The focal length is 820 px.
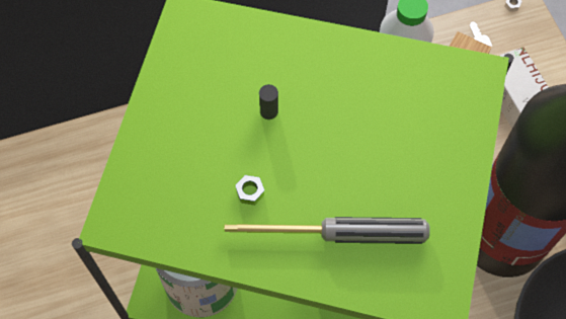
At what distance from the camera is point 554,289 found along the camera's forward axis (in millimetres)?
823

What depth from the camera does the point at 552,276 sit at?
0.817m

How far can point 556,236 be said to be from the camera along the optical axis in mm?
747

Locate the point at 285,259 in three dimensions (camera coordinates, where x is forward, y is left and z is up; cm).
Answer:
(61.6, -0.1, -7.5)

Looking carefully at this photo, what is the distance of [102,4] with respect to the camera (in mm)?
1317

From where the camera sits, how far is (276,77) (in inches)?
26.98

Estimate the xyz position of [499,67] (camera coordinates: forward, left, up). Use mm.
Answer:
(690, -178, 76)

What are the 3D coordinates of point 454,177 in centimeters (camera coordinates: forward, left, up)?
(64.6, -13.2, -1.4)

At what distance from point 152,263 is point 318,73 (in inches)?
8.23

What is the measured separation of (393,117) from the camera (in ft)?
2.195

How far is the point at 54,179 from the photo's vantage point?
892 mm

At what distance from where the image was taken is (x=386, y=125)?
0.666 meters

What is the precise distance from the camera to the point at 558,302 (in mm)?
827
